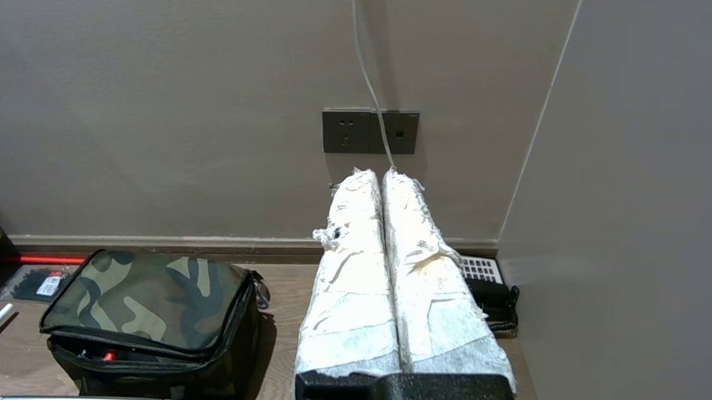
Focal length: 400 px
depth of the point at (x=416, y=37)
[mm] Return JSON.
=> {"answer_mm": 663}
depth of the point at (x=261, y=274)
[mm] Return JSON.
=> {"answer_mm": 963}
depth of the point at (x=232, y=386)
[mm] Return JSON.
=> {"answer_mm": 694}
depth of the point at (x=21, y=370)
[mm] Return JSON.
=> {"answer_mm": 767}
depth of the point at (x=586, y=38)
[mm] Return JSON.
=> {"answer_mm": 614}
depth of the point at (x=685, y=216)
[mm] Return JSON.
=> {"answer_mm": 430}
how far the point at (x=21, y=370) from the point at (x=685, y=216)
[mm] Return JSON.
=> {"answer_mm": 1113}
